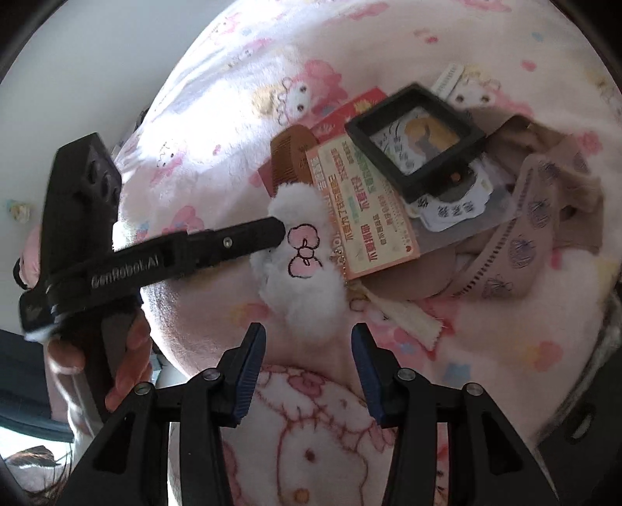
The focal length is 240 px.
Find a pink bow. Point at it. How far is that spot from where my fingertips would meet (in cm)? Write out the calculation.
Where the fingertips would meet: pixel (309, 332), depth ≈ 12.9 cm
Pink bow: pixel (303, 238), depth ≈ 14.4 cm
Ahead = object depth - fingertip depth = 14.4 - 12.9 = 1.5 cm
Right of the fingertips ≈ -0.3 cm
Down from the fingertips ≈ -5.4 cm
Distance = sqrt(ahead^2 + right^2 + down^2) = sqrt(1.5^2 + (-0.3)^2 + (-5.4)^2) = 5.6 cm
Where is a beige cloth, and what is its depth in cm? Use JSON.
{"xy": [510, 264], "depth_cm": 9.1}
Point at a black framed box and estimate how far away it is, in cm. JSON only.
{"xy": [443, 169], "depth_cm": 10.9}
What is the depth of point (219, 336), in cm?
15.1
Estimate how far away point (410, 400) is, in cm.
6.2
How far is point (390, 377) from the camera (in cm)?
7.5
